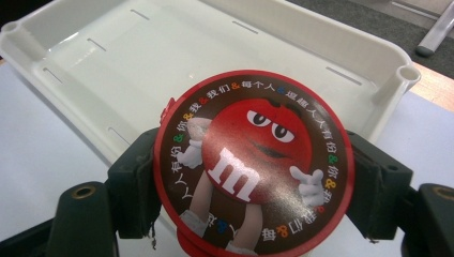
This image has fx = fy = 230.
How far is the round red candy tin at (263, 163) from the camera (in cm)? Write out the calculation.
True span ≈ 6.5 cm
Edge pixels: (154, 163), (352, 163)
Apparent span = 352 − 154 = 198 px
Distance from the camera = focal length × true span ÷ apparent span = 230 × 6.5 ÷ 198 = 7.6 cm
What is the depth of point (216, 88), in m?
0.09
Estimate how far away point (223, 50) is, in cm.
24.0
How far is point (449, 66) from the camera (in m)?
1.02
